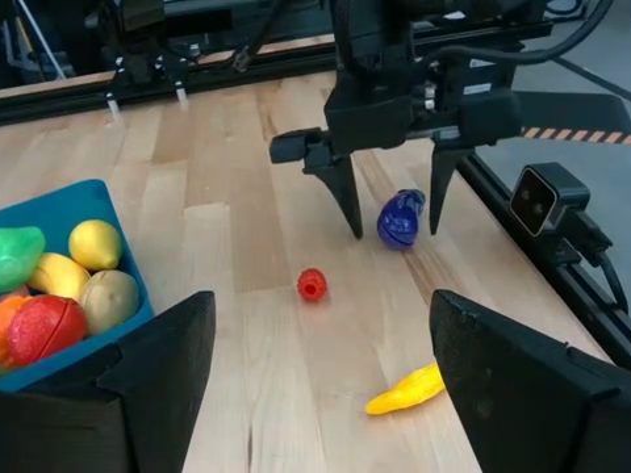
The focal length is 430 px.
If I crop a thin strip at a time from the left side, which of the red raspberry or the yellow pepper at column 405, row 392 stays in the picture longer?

the yellow pepper

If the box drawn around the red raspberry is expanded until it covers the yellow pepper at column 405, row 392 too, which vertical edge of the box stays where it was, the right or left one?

left

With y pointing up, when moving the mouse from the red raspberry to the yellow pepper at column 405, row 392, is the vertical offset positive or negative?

negative

